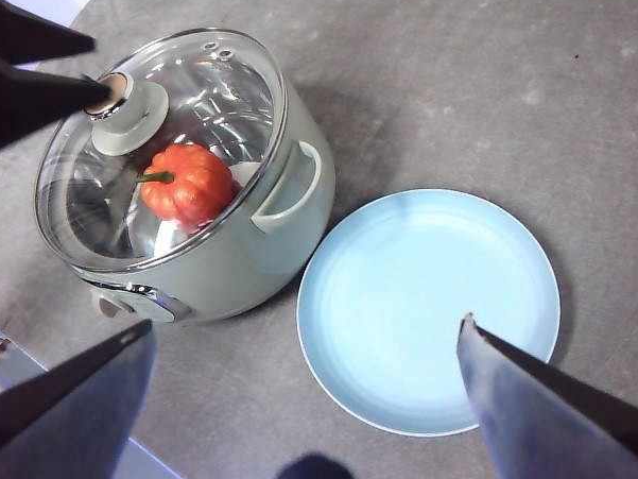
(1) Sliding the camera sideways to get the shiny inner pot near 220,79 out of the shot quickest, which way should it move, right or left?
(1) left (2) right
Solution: 2
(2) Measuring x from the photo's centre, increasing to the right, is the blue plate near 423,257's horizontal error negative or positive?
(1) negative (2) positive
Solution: 2
